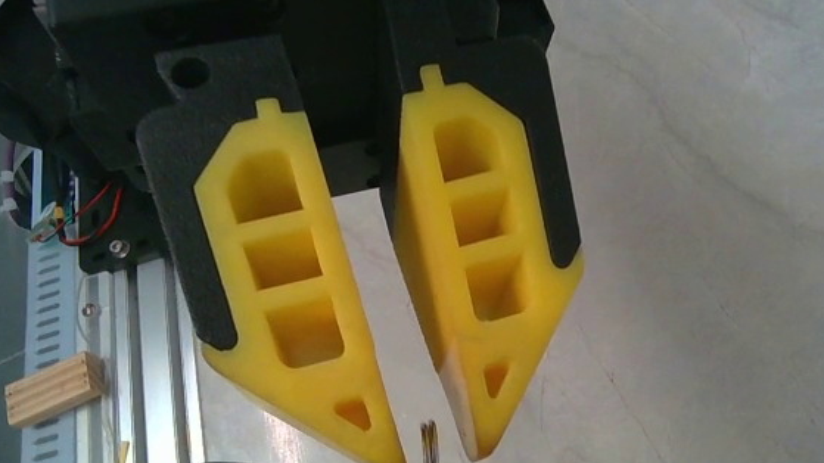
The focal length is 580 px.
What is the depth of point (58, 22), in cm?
8.8
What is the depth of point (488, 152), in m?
0.098
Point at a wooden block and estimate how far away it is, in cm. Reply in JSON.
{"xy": [70, 384], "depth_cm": 37.8}
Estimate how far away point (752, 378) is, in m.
0.329
